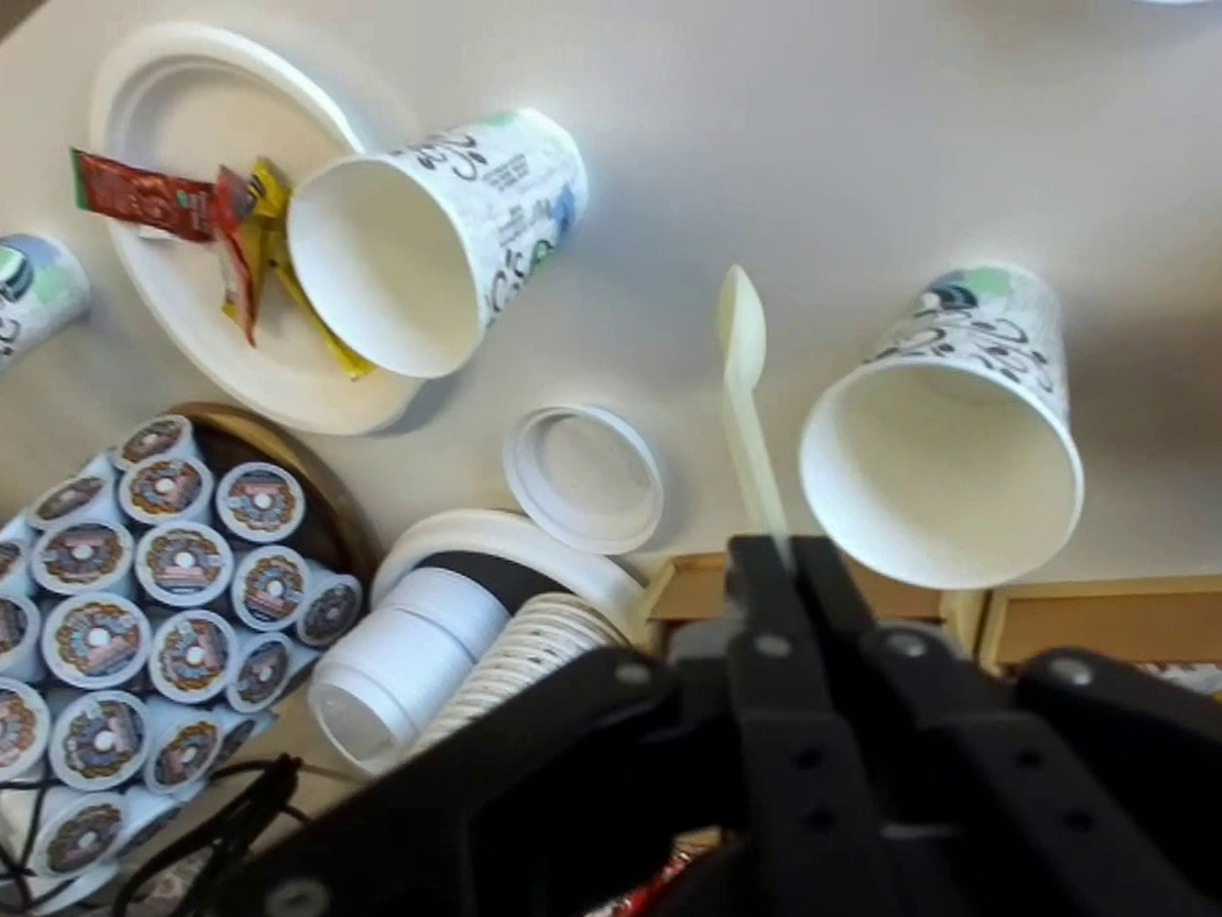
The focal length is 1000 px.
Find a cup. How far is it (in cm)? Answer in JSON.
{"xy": [954, 442], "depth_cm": 40.3}
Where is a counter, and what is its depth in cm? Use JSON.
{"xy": [795, 150], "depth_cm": 40.0}
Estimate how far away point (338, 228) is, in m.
0.393
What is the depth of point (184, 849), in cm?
76.7
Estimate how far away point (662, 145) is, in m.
0.425
